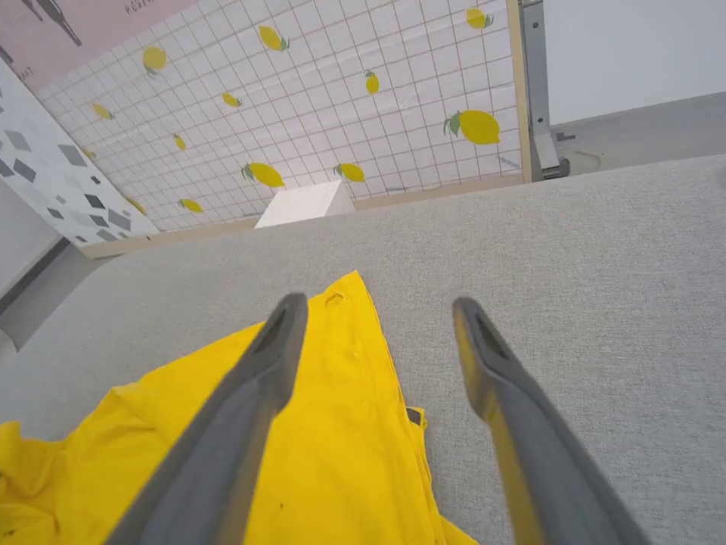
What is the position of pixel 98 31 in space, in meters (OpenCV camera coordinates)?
(-0.628, -0.573, 0.857)

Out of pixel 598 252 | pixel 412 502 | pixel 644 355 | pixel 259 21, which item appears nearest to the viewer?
pixel 412 502

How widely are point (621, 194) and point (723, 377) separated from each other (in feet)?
0.62

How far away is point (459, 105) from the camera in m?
0.81

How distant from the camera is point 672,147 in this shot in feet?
2.82

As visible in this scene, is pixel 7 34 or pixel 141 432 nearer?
pixel 141 432

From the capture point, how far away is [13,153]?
49.09 inches

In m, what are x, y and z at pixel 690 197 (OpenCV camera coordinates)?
(0.278, -0.064, 0.304)

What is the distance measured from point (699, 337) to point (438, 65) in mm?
716

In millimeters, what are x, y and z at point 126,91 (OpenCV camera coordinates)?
(-624, -478, 968)

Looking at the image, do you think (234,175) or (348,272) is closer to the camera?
(348,272)

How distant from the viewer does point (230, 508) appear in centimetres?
6.2

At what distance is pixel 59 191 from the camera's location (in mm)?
1343

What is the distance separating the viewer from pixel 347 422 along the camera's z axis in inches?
10.11

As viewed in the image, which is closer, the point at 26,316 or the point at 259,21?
the point at 259,21

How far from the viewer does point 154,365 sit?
0.39 metres

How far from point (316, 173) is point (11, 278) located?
64.18 inches

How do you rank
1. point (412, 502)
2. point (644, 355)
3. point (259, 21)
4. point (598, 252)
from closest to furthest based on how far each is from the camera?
point (412, 502) < point (644, 355) < point (598, 252) < point (259, 21)

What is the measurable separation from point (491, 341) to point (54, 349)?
61.9 centimetres

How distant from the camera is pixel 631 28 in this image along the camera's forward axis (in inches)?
30.53

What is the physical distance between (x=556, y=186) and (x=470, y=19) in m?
0.50

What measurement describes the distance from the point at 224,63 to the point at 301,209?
38.0cm

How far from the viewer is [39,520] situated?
291mm
